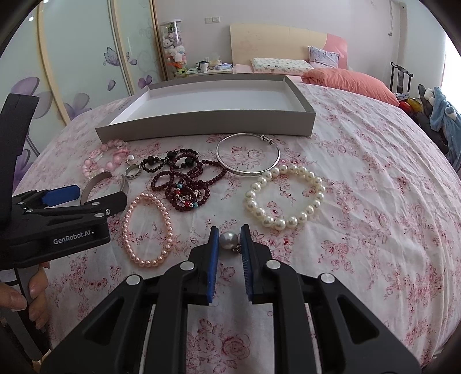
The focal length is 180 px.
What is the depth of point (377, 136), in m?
0.213
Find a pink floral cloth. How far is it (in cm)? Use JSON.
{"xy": [377, 238], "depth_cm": 11.0}
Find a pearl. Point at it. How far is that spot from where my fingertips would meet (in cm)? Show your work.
Where the fingertips would meet: pixel (231, 235), depth ≈ 12.9 cm
Pearl: pixel (228, 239), depth ≈ 11.7 cm
Forward = object depth - fingertip depth = 11.7 - 12.9 = -1.2 cm
Right of the fingertips ≈ -0.3 cm
Down from the fingertips ≈ -0.1 cm
Straight-line distance = √(forward² + right² + down²) = √((-1.2)² + (-0.3)² + (-0.1)²) = 1.2 cm
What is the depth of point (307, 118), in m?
0.187
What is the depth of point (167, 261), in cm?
11.7
